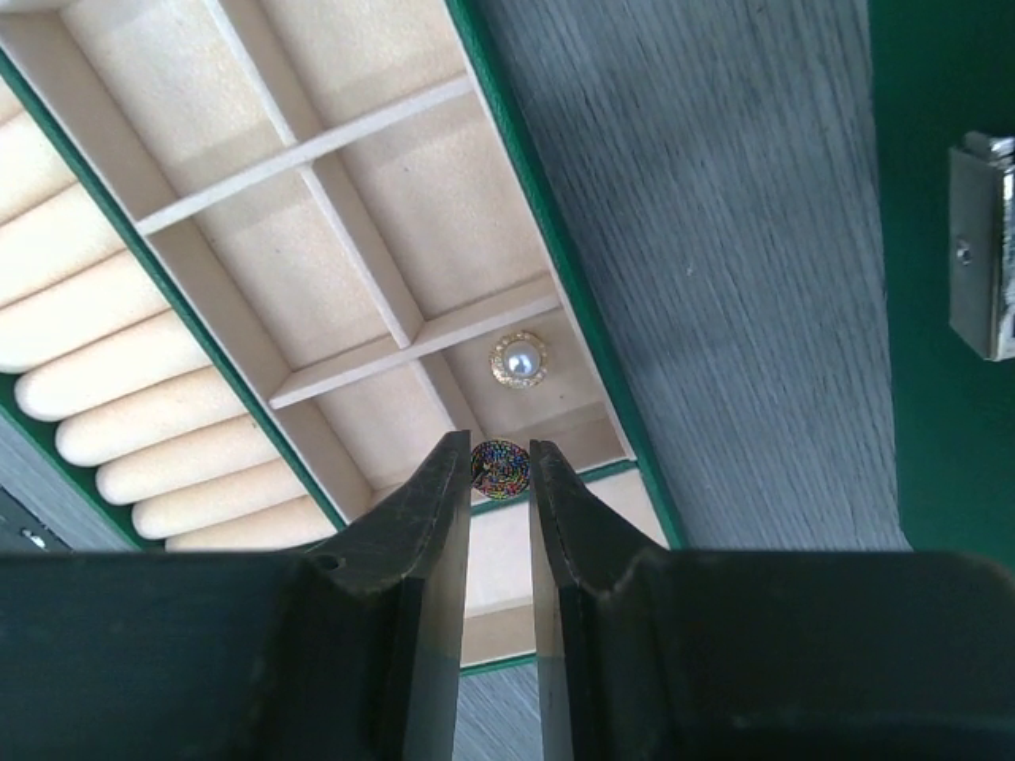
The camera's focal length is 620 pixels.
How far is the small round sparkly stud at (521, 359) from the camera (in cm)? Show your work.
Physical span ≈ 1.4 cm
Endpoints: (490, 359), (546, 359)
Span in the image = 546 - 490 = 56 px
Distance = focal length × physical span / span in the image = 620 × 1.4 / 56 = 15.5 cm
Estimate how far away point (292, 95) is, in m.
0.129
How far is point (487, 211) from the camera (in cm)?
14.5
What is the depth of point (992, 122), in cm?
9.5
